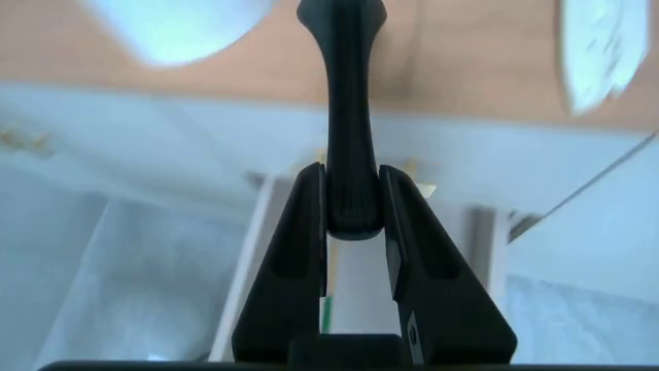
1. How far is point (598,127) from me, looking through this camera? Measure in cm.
21.6 cm.
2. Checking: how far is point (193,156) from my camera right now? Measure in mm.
I'd say 447 mm.
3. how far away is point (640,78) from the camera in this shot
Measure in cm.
About 21.1 cm from the camera.
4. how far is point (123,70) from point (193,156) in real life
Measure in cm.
I'd say 16.7 cm.
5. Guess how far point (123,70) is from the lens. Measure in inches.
Roughly 11.5 in from the viewpoint.
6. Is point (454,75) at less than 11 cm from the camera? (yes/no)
no
